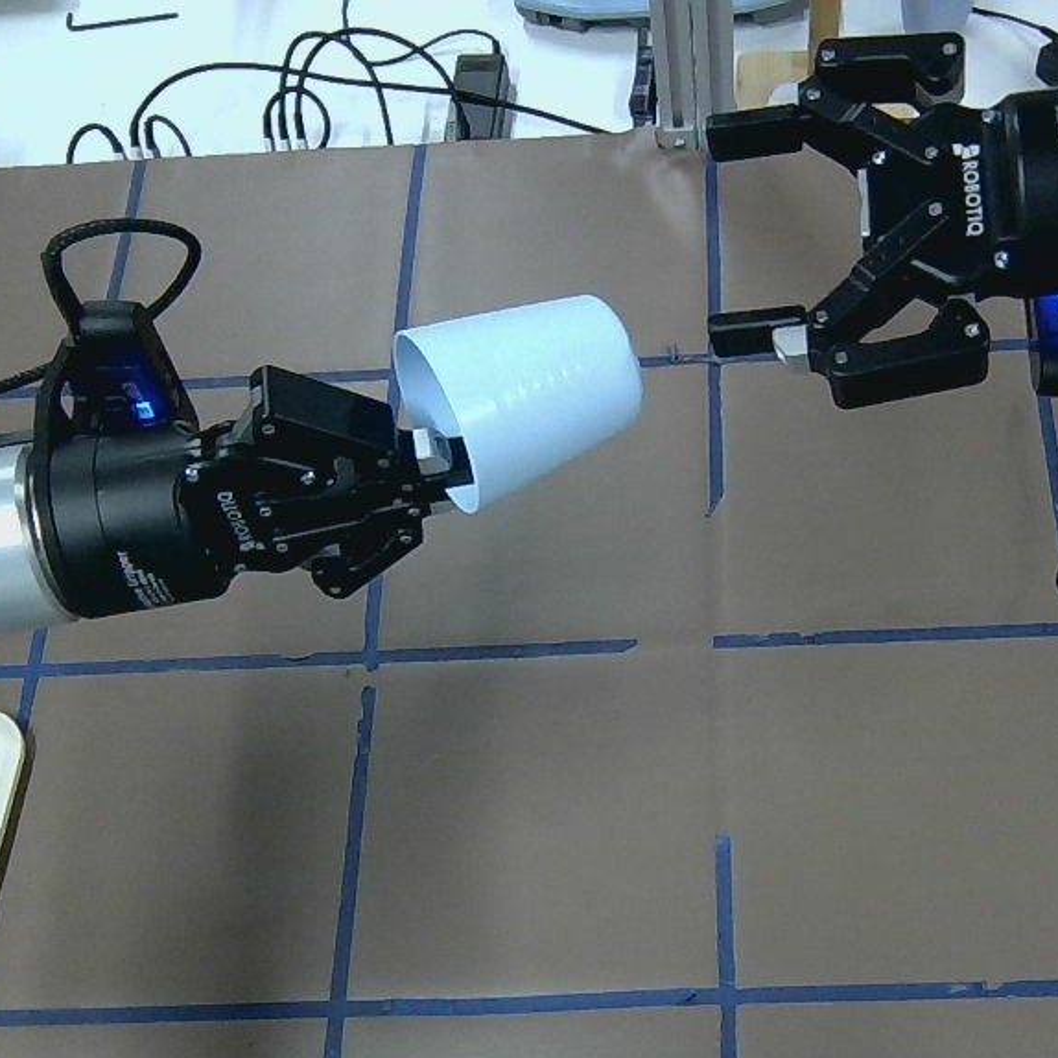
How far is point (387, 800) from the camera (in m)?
0.85
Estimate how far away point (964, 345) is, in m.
0.46
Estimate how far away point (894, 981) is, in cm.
78.3
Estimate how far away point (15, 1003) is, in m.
0.80
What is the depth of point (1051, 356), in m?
0.54
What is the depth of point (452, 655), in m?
0.89
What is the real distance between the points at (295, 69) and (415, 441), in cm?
83.1
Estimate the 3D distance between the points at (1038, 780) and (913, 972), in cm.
15.1
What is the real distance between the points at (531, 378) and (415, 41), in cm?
90.1
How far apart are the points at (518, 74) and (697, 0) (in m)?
0.34
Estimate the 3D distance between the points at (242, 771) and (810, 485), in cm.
44.3
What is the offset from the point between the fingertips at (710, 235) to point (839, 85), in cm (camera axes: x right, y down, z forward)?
5.2, -6.3, 0.7
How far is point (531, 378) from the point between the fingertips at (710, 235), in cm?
9.2
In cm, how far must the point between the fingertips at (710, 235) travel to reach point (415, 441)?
14.7
